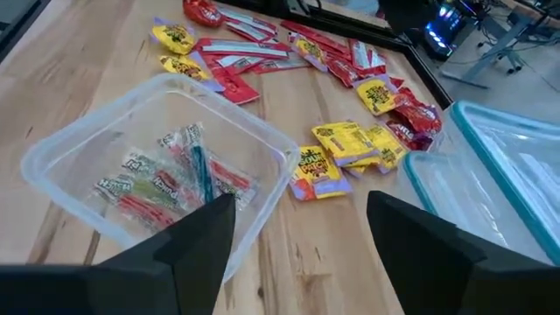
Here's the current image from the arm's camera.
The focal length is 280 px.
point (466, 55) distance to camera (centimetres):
363.6
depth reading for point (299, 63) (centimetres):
52.7
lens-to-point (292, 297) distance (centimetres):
26.2
